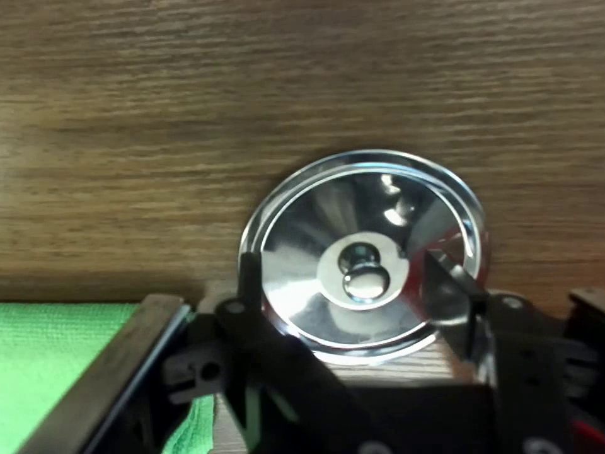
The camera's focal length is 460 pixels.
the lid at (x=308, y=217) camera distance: 174 millimeters.
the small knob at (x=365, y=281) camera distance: 183 millimeters.
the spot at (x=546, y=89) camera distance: 162 millimeters.
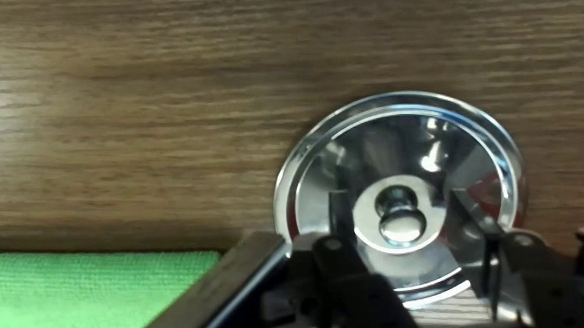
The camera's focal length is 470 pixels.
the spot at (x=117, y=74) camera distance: 171 millimeters.
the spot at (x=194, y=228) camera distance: 196 millimeters.
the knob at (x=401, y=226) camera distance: 139 millimeters.
